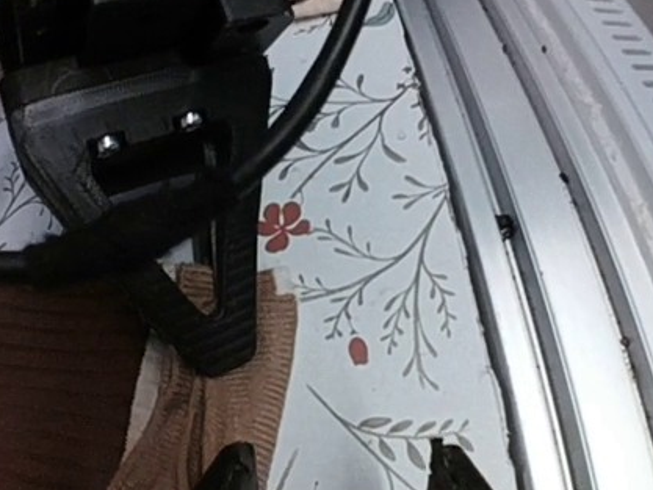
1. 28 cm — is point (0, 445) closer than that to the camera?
Yes.
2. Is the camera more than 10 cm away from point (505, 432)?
Yes.
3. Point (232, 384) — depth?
Approximately 13.4 cm.
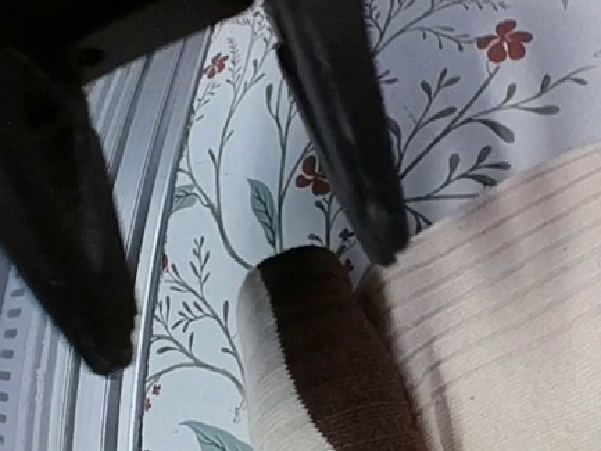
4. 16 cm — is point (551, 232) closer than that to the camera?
Yes.
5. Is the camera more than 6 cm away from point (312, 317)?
Yes.
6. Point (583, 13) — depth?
Approximately 12.9 cm.
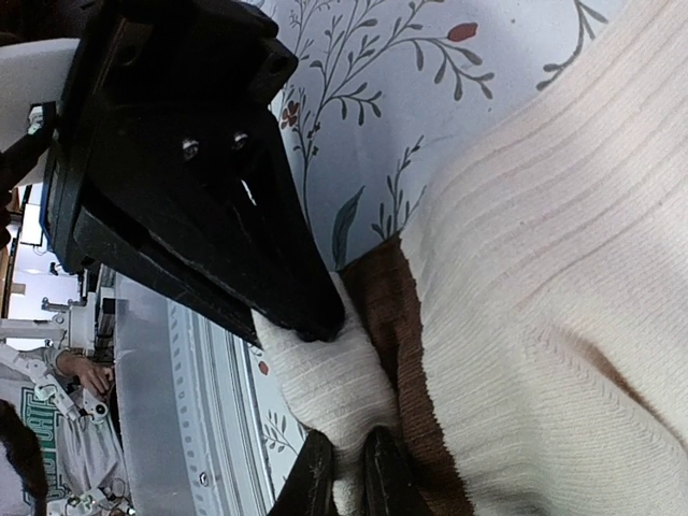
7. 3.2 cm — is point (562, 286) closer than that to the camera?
No.
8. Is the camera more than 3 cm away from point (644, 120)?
Yes.
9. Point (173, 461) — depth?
Approximately 25.6 cm.
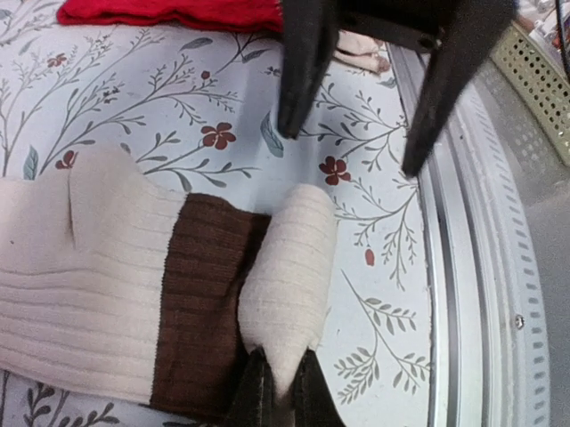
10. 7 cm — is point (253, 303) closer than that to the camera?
No.
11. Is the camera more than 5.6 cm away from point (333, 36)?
Yes.
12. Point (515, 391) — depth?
Approximately 12.5 cm.
